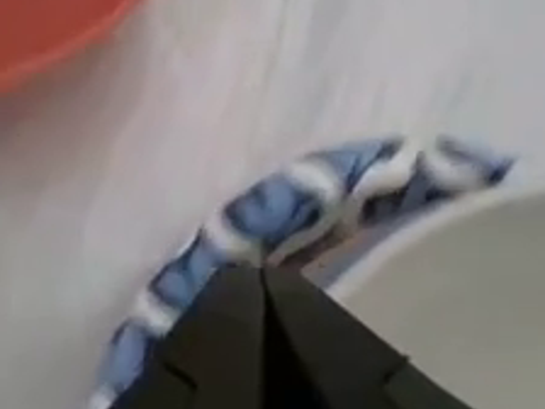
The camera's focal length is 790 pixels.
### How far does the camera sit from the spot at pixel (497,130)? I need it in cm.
28.4 cm

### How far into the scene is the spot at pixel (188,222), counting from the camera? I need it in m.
0.256 m

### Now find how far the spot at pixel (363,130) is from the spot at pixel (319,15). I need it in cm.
4.5 cm

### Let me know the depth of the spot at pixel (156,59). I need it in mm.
266 mm

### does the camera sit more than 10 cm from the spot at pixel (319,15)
yep

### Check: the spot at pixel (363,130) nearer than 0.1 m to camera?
nope

